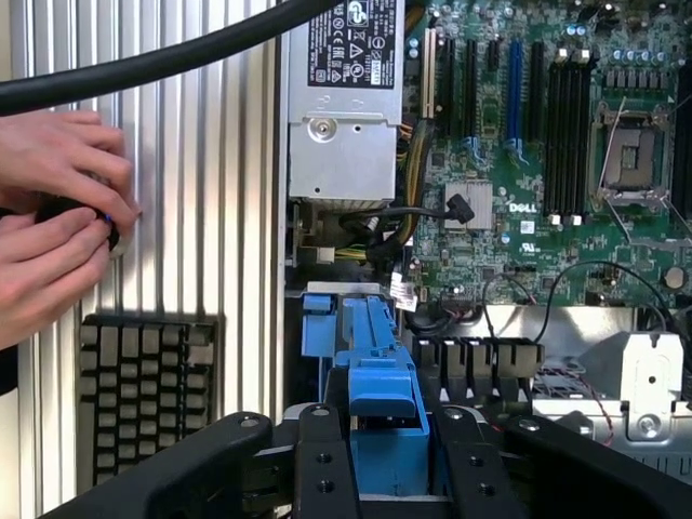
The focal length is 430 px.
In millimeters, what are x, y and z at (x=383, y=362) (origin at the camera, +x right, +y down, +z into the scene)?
(12, 31, 135)

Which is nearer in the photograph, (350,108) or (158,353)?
(350,108)

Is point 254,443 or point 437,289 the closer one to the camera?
point 254,443

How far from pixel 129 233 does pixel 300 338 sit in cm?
22.7

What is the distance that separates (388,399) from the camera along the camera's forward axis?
11.2 centimetres

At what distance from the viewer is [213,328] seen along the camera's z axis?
406mm

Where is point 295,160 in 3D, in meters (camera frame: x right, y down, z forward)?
(-0.029, -0.061, 0.249)

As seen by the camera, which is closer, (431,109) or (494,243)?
(431,109)

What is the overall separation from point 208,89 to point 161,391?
29.2cm

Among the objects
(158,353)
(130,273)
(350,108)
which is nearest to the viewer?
(350,108)

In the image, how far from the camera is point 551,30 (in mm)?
394

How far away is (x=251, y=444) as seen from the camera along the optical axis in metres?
0.096

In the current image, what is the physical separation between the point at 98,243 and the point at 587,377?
1.448 feet

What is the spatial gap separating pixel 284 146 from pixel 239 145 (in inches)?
7.45

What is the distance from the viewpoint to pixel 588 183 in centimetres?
40.2

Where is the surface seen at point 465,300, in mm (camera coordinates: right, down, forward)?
(115, 34, 407)

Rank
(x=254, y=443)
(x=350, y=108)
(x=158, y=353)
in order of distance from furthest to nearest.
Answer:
(x=158, y=353), (x=350, y=108), (x=254, y=443)

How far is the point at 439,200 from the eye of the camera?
1.319 ft

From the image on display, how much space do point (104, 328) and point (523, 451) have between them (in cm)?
38.9

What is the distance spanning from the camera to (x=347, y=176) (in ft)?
0.822

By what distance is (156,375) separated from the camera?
391 millimetres

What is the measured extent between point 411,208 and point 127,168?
0.830 feet

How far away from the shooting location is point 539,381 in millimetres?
376
